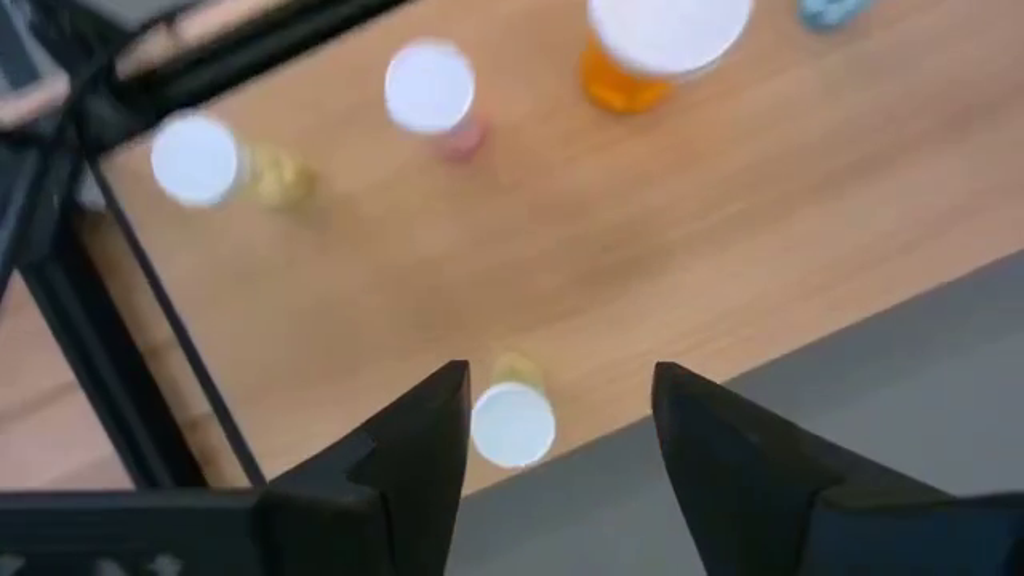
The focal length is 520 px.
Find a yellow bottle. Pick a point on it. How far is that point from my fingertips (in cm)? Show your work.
Where the fingertips would meet: at (564, 383), depth ≈ 11.0 cm
Yellow bottle: at (512, 420), depth ≈ 16.1 cm
Ahead = object depth − fingertip depth = 16.1 − 11.0 = 5.1 cm
Right of the fingertips ≈ -1.1 cm
Down from the fingertips ≈ 2.0 cm
Distance = √(ahead² + right² + down²) = √(5.1² + (-1.1)² + 2.0²) = 5.6 cm
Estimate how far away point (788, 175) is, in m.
0.211
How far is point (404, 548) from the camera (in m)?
0.065
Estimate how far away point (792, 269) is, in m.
0.216
